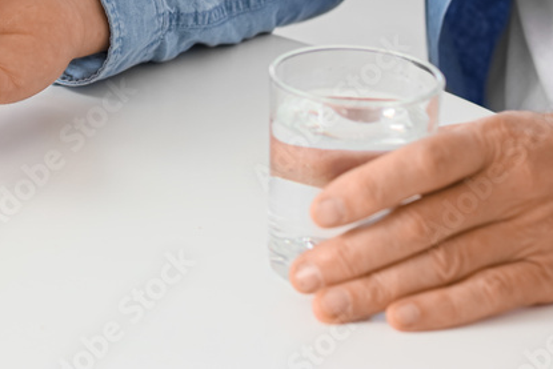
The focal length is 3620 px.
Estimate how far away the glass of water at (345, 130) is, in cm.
178.2
